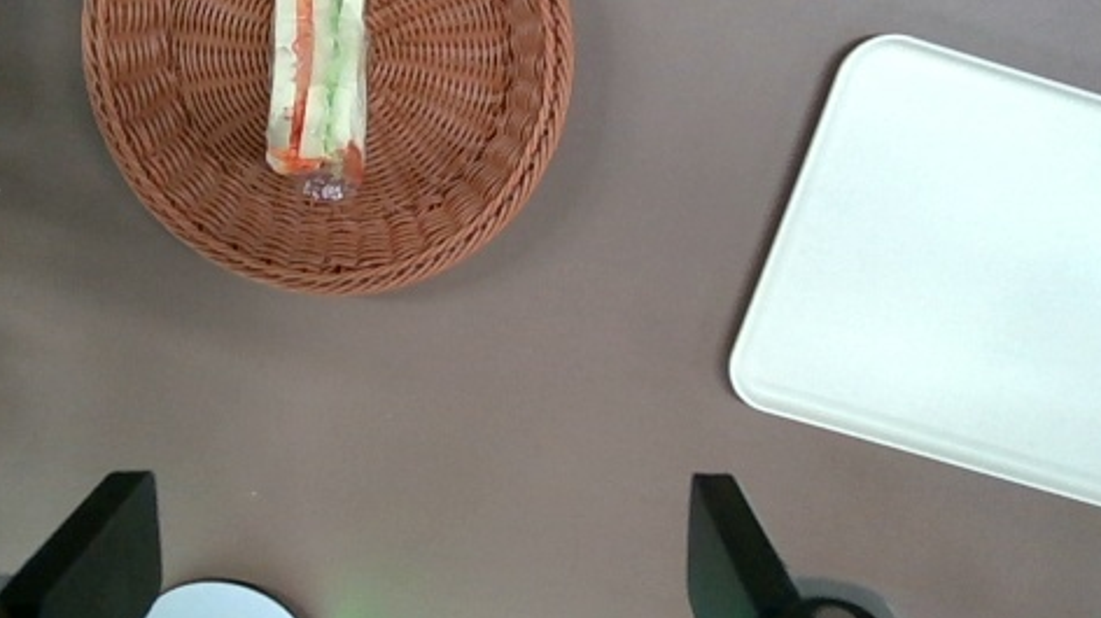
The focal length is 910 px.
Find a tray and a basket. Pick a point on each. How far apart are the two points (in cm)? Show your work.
Tray: at (1006, 290), depth ≈ 60.5 cm
Basket: at (493, 171), depth ≈ 56.9 cm
Difference in the image plane ≈ 35.4 cm
Depth difference = 60.5 - 56.9 = 3.6 cm
Total distance = sqrt(difference in the image plane^2 + depth difference^2) = sqrt(35.4^2 + 3.6^2) = 35.6 cm
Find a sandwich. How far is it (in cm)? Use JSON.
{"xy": [323, 59], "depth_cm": 49.7}
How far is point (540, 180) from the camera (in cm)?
60.5
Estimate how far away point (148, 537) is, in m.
0.14
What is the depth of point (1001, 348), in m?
0.61
